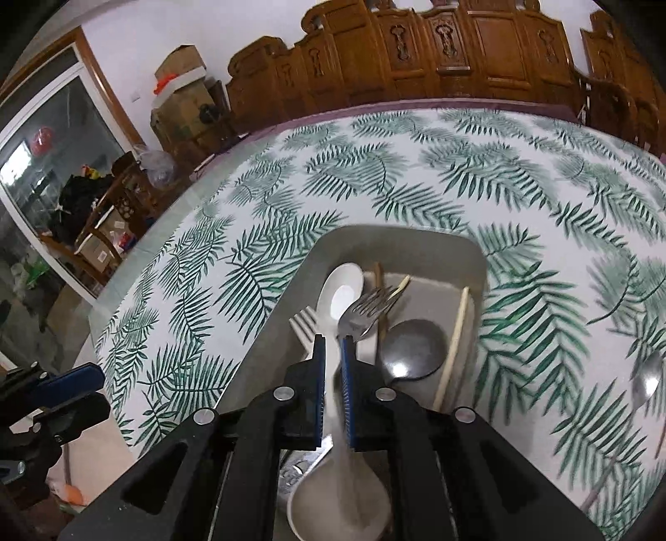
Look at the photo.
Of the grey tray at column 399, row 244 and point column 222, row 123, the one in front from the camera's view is the grey tray at column 399, row 244.
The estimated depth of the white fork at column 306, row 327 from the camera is 7.0 inches.
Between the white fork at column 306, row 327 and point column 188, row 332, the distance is 6.9 inches.
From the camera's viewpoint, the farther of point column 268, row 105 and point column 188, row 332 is point column 268, row 105.
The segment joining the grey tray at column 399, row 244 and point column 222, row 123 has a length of 75.7 inches.
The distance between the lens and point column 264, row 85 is 49.6 inches.
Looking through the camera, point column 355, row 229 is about 7.5 inches away.
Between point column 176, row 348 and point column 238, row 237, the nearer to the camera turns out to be point column 176, row 348.
